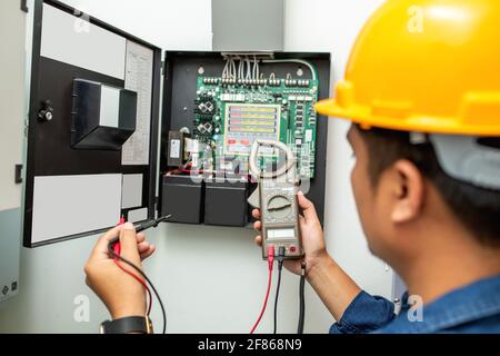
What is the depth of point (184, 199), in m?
1.324
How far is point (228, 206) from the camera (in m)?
1.318
